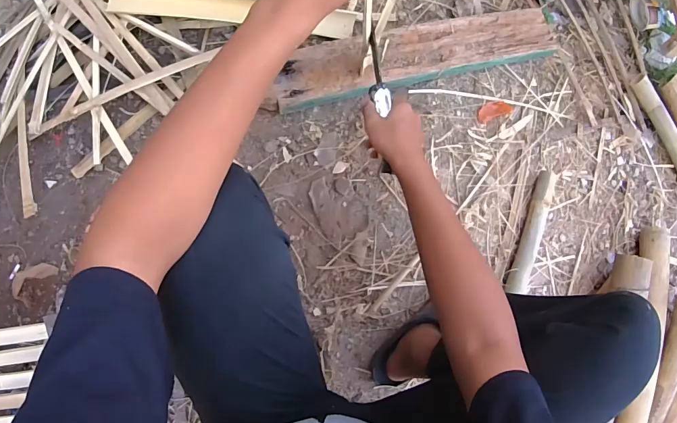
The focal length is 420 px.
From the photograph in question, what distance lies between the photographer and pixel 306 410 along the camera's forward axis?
0.43 m

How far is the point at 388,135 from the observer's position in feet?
1.72

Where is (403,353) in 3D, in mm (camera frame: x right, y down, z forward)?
(118, 246, 690)

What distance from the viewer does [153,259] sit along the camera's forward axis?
280mm

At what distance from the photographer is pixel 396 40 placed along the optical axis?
78.3cm

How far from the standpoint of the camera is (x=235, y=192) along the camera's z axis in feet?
1.12

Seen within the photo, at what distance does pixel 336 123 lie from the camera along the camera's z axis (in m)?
0.81

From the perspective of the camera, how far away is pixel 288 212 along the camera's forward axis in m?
0.78

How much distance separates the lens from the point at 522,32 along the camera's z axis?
0.80 meters

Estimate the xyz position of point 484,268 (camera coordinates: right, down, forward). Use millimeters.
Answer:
(155, 61, 416)

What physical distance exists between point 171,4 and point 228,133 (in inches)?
24.34

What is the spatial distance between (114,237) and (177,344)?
0.16m

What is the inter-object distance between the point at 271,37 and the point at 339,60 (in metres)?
0.50

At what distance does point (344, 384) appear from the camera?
74.5 cm

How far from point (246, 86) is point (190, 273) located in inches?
6.33

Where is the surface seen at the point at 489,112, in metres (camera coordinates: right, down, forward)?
(0.333, -0.207, 0.845)
